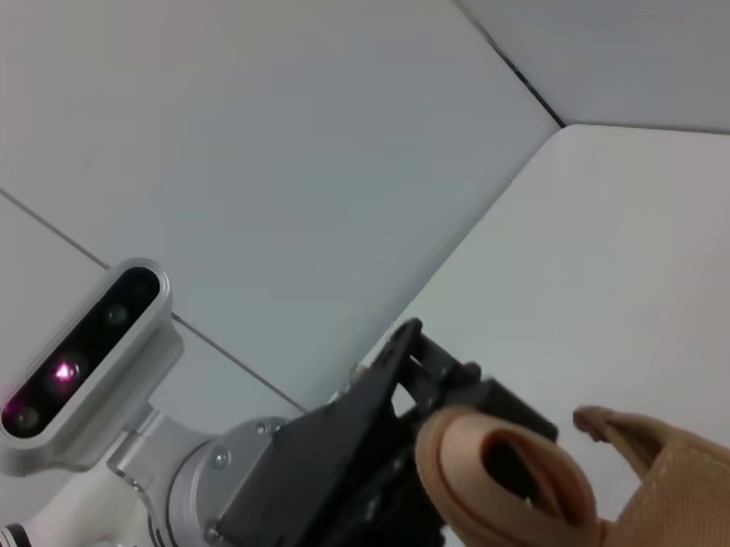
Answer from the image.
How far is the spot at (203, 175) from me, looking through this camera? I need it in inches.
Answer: I'd estimate 28.1 inches.
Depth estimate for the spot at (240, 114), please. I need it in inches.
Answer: Around 28.1 inches.
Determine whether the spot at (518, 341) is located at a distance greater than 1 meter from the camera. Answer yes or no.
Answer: No
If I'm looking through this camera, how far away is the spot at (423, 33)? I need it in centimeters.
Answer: Looks like 75.5 centimeters.
